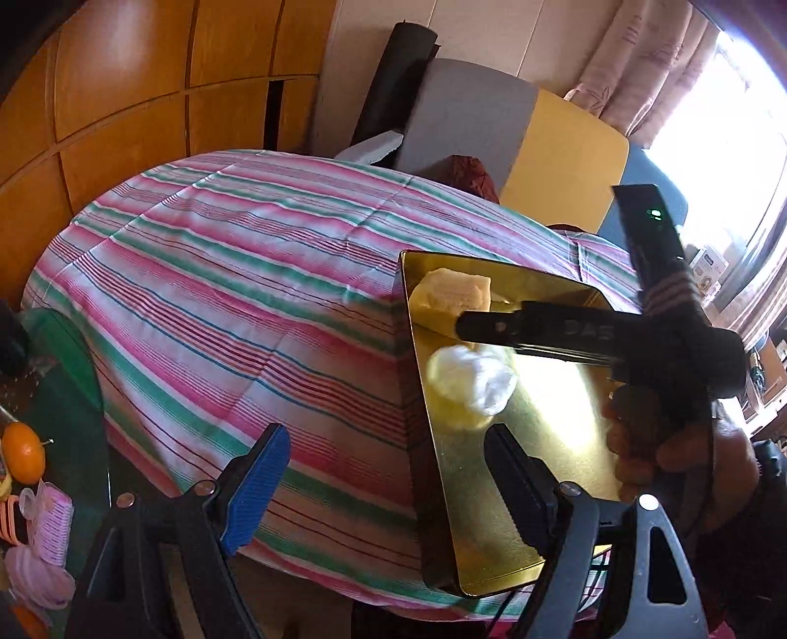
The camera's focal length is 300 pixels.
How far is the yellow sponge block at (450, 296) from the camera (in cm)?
28.2
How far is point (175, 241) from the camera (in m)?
0.295
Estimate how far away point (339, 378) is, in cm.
23.2
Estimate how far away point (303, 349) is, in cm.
24.1
